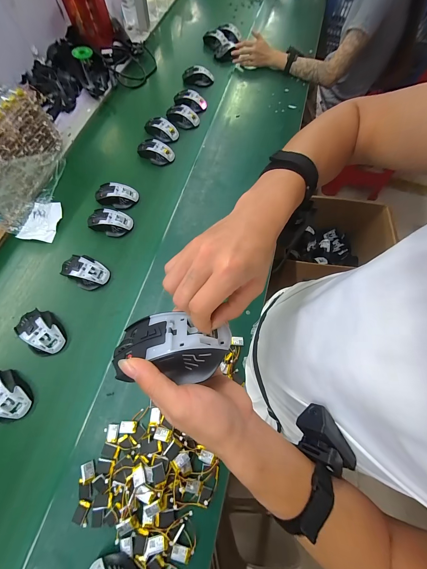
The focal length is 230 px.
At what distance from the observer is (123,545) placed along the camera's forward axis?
1.332 ft

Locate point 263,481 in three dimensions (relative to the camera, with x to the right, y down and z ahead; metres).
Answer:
(0.042, 0.167, 0.198)

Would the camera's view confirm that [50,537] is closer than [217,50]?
Yes

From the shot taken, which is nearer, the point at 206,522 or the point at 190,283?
the point at 190,283

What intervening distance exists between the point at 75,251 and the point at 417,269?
2.228ft

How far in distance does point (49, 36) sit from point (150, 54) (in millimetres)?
364

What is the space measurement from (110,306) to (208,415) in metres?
0.456

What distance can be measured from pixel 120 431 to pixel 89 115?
99.6cm

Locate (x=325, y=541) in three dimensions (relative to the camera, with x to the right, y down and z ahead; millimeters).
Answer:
(101, 233, 212)

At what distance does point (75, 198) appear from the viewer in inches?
26.49

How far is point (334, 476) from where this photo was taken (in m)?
0.244

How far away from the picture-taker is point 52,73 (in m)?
0.871

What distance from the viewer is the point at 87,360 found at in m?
0.523

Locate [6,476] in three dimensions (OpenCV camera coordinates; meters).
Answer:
(-0.395, 0.368, 0.446)

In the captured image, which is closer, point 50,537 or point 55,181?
point 50,537

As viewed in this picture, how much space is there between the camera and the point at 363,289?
233mm

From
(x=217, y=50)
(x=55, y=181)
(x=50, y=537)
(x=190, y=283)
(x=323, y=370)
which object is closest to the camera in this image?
(x=190, y=283)

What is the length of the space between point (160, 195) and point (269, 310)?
20.22 inches

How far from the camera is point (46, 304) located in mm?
562

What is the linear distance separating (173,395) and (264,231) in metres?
0.157

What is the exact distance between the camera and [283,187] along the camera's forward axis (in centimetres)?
23.5

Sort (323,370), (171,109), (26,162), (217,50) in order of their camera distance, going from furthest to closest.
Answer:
(217,50), (171,109), (26,162), (323,370)

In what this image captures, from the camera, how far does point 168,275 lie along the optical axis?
21.2 centimetres
